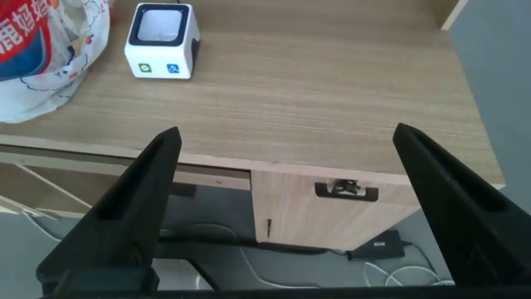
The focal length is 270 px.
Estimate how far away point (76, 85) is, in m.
0.441
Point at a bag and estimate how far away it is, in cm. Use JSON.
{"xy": [54, 30], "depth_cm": 42.8}
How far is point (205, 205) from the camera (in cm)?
110.2
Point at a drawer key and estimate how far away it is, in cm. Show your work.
Position in the image: (345, 190)
Opposite edges: (314, 186), (377, 192)
Span in pixels = √((377 - 314)² + (192 - 186)²) = 63 px
Real span ≈ 10.8 cm
Distance = focal length · real span / span in pixels = 270 · 10.8 / 63 = 46.3 cm
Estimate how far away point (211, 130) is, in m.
0.415
